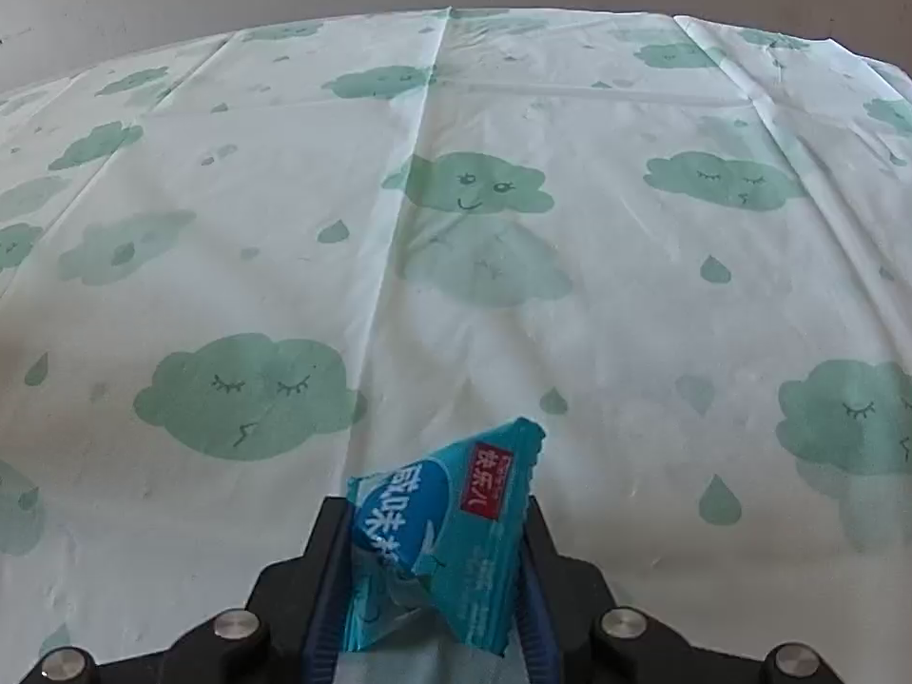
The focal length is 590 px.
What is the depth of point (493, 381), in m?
0.156
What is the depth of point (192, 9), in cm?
96.2
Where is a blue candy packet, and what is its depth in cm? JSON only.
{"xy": [439, 523], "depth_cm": 9.7}
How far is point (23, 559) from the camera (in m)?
0.130
